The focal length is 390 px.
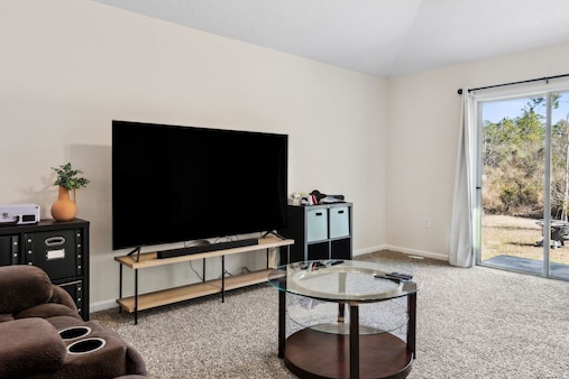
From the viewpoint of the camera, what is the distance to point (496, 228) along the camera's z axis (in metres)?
4.59

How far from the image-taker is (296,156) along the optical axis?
451 centimetres

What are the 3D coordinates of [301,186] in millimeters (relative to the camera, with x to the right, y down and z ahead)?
(202, -35, 4556)

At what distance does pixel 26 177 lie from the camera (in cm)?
291

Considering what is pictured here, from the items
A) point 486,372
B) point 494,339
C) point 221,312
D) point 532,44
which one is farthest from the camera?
point 532,44

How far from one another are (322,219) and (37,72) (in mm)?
2771

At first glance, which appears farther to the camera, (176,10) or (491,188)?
(491,188)

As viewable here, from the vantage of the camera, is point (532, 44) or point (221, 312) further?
point (532, 44)

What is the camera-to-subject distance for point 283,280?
2.40 meters

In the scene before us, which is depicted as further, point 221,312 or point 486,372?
point 221,312

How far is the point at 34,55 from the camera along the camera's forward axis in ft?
9.52

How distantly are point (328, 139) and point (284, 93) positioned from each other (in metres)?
0.84

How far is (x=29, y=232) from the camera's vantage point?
256 cm

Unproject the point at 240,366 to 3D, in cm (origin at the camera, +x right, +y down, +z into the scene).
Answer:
(-24, 101, 231)

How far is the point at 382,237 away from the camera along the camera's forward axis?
5.58 metres

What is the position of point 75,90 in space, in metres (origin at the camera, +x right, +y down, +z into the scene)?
(-1.59, -0.76, 3.08)

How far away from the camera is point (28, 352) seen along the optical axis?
3.60 ft

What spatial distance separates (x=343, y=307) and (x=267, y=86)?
253 cm

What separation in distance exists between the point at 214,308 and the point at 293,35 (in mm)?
2669

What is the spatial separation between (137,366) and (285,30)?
3.32 m

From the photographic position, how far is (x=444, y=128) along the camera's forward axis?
489 centimetres

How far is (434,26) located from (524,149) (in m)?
1.75

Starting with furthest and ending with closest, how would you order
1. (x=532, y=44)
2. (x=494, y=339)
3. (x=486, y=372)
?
(x=532, y=44) → (x=494, y=339) → (x=486, y=372)
